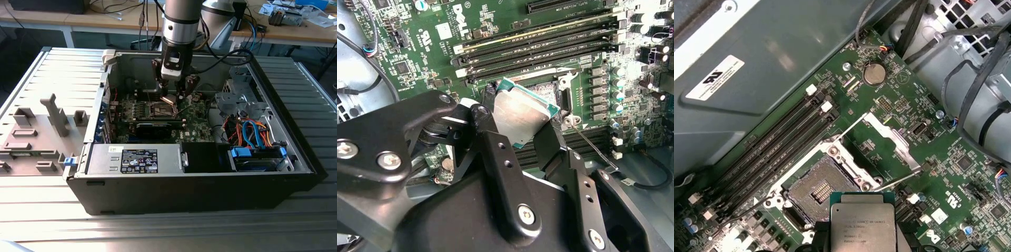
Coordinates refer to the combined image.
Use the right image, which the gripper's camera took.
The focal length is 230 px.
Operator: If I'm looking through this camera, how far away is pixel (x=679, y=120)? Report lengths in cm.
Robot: Around 12.5cm.
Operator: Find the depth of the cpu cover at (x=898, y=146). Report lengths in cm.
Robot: It's 22.4cm away.
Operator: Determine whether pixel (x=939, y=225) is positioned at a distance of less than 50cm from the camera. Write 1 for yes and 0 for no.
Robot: 1
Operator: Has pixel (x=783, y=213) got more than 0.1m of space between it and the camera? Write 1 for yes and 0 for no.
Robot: 1
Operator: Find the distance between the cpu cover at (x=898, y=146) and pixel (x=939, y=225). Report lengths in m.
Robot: 0.088m
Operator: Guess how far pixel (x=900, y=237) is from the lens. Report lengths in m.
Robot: Roughly 0.127m from the viewpoint.
